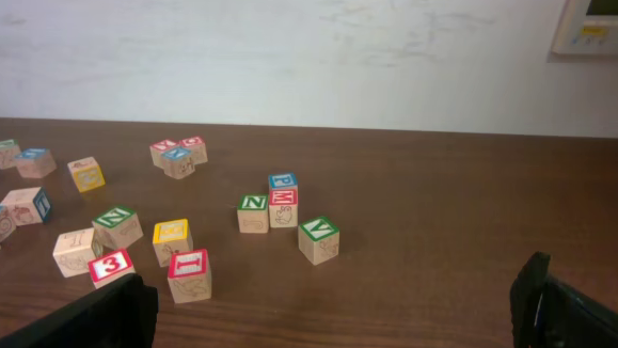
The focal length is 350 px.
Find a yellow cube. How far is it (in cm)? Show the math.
Pixel: (85, 169)
Edge pixels: (81, 159), (91, 189)
Apparent size = √((91 - 81)² + (189 - 159)²) = 32 px
Physical size ≈ 3.9 cm
Distance from the camera = focal length · physical size / apparent size = 350 · 3.9 / 32 = 42.7 cm
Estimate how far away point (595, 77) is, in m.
0.55
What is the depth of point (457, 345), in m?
0.26
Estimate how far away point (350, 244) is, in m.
0.36
